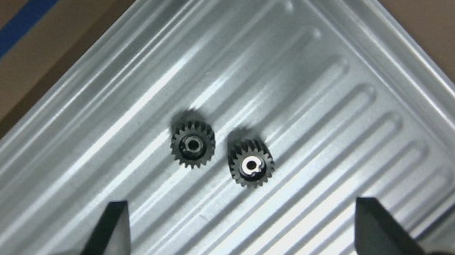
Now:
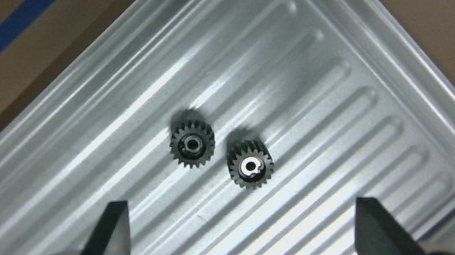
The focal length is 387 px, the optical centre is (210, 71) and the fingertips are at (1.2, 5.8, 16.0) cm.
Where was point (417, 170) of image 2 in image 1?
[417, 165]
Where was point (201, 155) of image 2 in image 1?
[202, 155]
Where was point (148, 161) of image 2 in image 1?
[150, 162]
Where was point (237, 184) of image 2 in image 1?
[239, 183]
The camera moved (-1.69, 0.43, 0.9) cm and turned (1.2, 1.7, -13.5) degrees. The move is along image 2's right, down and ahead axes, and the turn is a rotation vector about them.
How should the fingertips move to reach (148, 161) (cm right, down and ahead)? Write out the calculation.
Same point in image 1: (150, 162)
Lens distortion: small
With the camera's turn undone = (150, 162) rotated by (-1.2, -1.7, 13.5) degrees = (117, 153)
Disparity in x = 117 - 148 = -31 px
Pixels from centre = 117 - 210 = -93 px
Depth = (focal length × move right - pixels from centre × move ahead) / disparity = (387 × (-1.69) - (-93) × 0.9) / (-31) = (-654.03 - (-83.7)) / (-31) = -570.33 / (-31) = 18.4 cm
Right of the camera = (x - centre x) × depth / focal length = (148 - 210) × 18.4 / 387 = -2.9 cm
Down from the camera = (y - centre y) × depth / focal length = (161 - 71) × 18.4 / 387 = 4.3 cm
Offset = (right, down, depth) - fingertips = (-2.9, 4.3, 18.4) - (1.2, 5.8, 16.0) = (-4.1, -1.5, 2.4) cm
Would the fingertips close on that exact spot? no
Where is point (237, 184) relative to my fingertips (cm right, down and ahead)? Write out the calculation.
Same point in image 1: (239, 183)
Lens distortion: small
With the camera's turn undone = (239, 183) rotated by (-1.2, -1.7, 13.5) degrees = (200, 194)
Disparity in x = 200 - 237 = -37 px
Pixels from centre = 200 - 210 = -10 px
Depth = (focal length × move right - pixels from centre × move ahead) / disparity = (387 × (-1.69) - (-10) × 0.9) / (-37) = (-654.03 - (-9)) / (-37) = -645.03 / (-37) = 17.4 cm
Right of the camera = (x - centre x) × depth / focal length = (237 - 210) × 17.4 / 387 = 1.2 cm
Down from the camera = (y - centre y) × depth / focal length = (184 - 71) × 17.4 / 387 = 5.1 cm
Offset = (right, down, depth) - fingertips = (1.2, 5.1, 17.4) - (1.2, 5.8, 16.0) = (0.0, -0.7, 1.4) cm
Would the fingertips close on that exact spot? maybe
